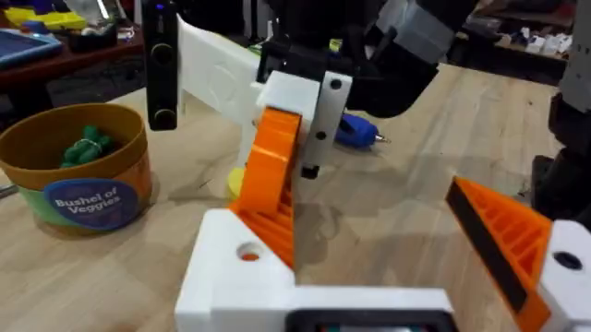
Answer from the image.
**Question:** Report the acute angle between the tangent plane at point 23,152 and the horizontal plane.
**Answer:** 80 deg.

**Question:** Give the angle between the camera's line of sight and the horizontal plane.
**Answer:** 36 deg.

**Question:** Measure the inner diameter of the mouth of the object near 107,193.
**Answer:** 5 in.

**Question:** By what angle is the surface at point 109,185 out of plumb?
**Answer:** 6 deg.

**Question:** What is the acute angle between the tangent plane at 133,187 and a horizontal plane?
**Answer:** 83 deg.

